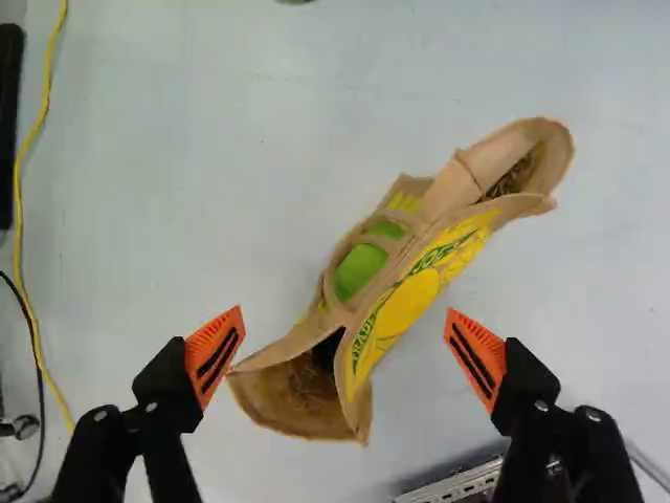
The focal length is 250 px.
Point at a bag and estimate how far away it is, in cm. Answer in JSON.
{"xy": [304, 387], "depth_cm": 41.3}
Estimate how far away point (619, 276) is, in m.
0.51
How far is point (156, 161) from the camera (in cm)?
62.7
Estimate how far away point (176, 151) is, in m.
0.62
